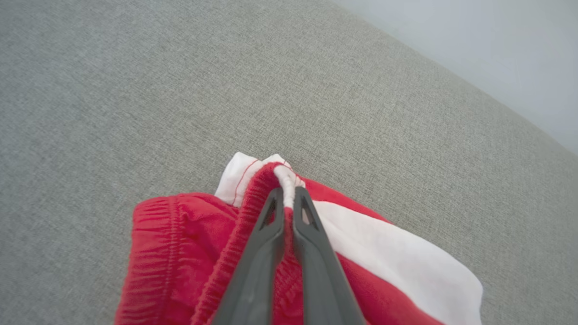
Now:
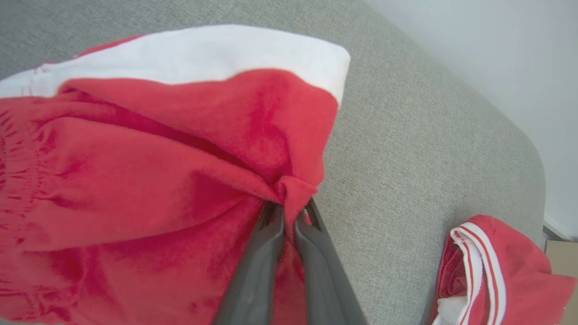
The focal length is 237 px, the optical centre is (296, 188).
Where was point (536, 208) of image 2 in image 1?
out of view
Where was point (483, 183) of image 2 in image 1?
out of view
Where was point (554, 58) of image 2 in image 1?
out of view
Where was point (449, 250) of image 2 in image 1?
out of view
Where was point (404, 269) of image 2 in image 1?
out of view
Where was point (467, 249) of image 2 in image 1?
out of view
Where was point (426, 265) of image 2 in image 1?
out of view
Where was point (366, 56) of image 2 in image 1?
[521, 148]
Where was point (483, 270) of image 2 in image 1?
out of view
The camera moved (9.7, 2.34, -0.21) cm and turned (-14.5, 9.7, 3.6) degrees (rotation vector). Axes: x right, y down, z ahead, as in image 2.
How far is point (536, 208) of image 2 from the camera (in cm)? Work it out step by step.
Same point in image 1: out of view, so can't triangulate
Depth by eye: about 31.7 cm
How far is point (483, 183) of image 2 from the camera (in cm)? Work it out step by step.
Same point in image 1: out of view, so can't triangulate
Depth by eye: about 26.6 cm
